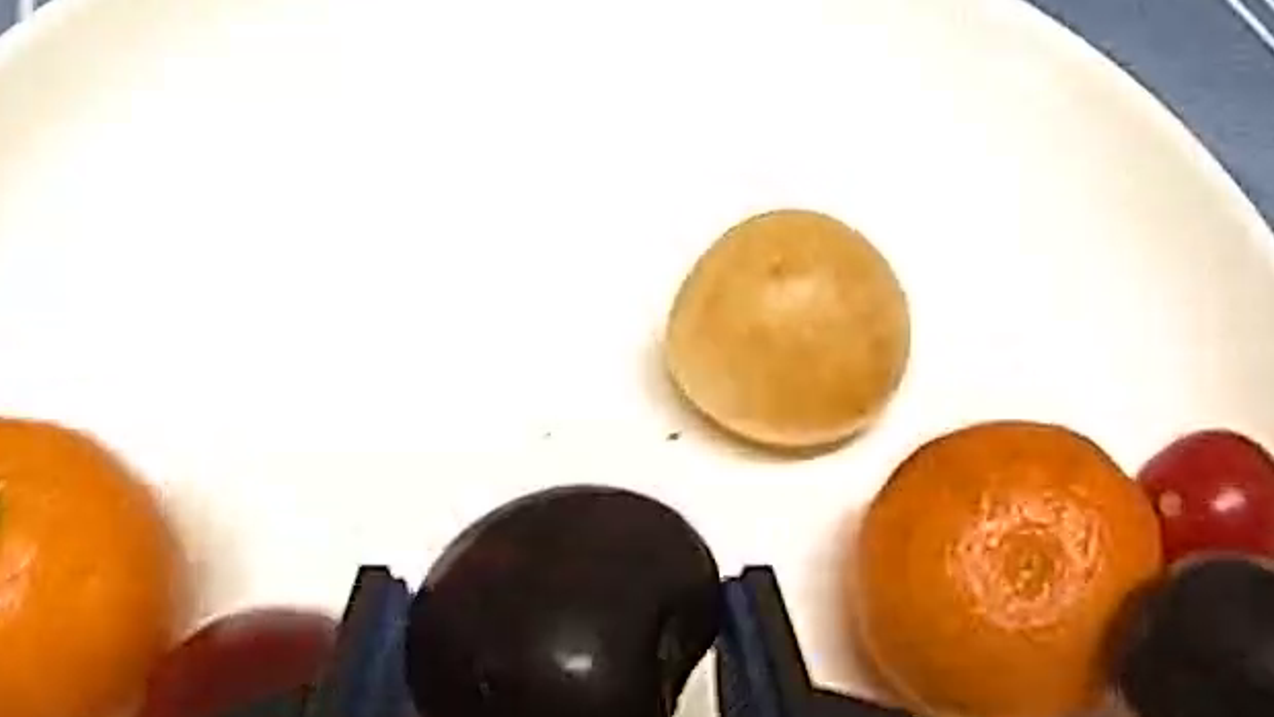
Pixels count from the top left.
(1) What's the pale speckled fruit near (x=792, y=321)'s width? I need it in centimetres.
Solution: About 3.5 centimetres across.
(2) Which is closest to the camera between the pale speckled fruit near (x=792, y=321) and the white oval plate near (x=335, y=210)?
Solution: The pale speckled fruit is in front.
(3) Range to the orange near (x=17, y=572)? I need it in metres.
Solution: Its depth is about 0.140 metres.
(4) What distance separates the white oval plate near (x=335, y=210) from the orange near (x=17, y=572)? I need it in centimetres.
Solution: They're about 10.3 centimetres apart.
